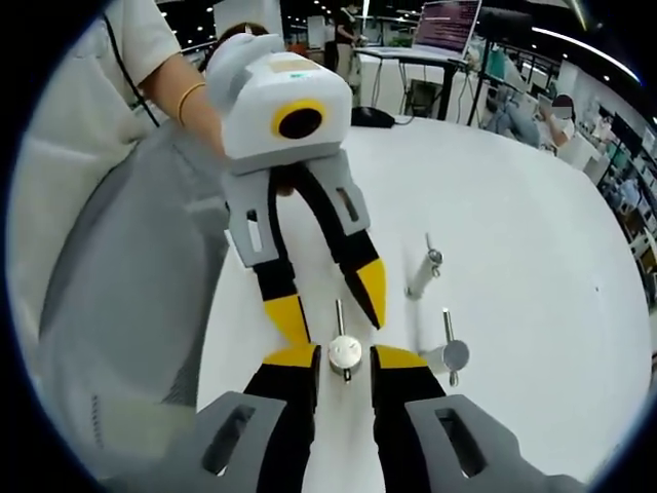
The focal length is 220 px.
Distance from camera to the surface at 420,101 minus distance to the surface at 345,169: what is it? Use centimeters. -> That's about 153.2 cm.
Can you tell if the surface at 323,334 is closer to the camera than the surface at 471,255? Answer yes or no. -> Yes
closer to camera: the surface at 324,272 or the surface at 371,341? -> The surface at 371,341 is closer to the camera.
Give me the range from the camera to the surface at 467,233. Use centimeters. -> Close to 23.4 cm.
how far is it the surface at 371,341 to the surface at 323,334
Use centimeters. -> Roughly 4.1 cm in a straight line.
